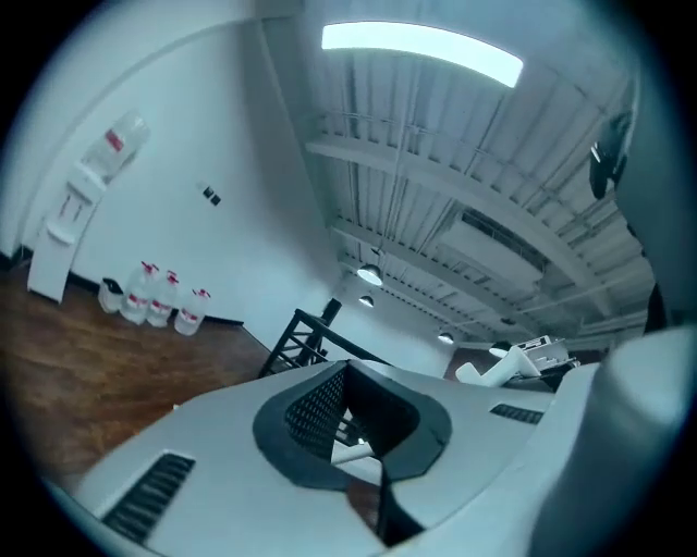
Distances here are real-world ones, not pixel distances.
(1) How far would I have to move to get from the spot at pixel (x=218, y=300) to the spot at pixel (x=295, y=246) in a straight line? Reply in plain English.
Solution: The straight-line distance between the spot at pixel (x=218, y=300) and the spot at pixel (x=295, y=246) is 155.0 cm.
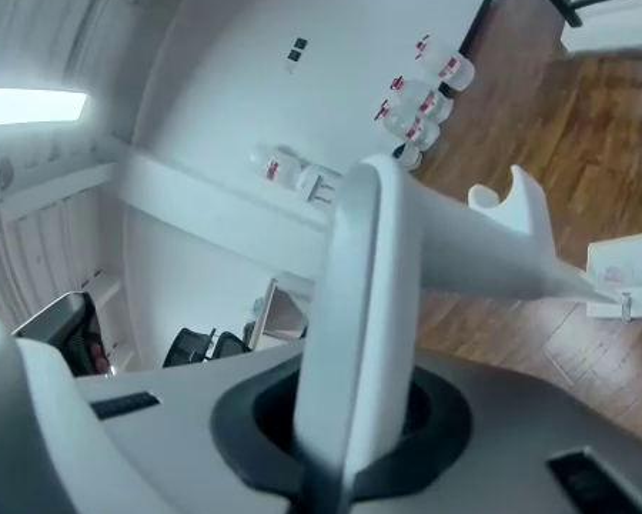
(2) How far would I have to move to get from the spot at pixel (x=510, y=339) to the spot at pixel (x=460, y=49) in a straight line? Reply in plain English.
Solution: The straight-line distance between the spot at pixel (x=510, y=339) and the spot at pixel (x=460, y=49) is 228.3 cm.
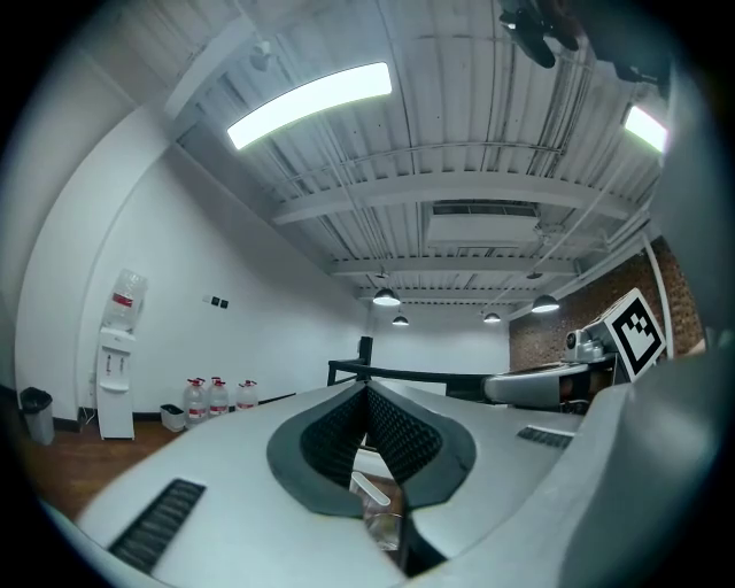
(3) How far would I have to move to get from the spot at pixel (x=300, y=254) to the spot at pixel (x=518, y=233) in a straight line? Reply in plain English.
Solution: The straight-line distance between the spot at pixel (x=300, y=254) and the spot at pixel (x=518, y=233) is 333.7 cm.
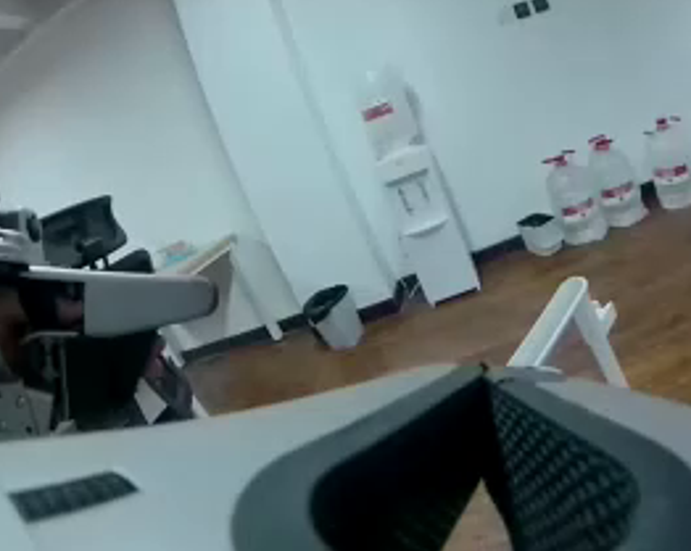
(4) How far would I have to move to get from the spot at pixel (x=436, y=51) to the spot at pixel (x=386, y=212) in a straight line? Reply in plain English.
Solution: The straight-line distance between the spot at pixel (x=436, y=51) and the spot at pixel (x=386, y=212) is 95.5 cm.
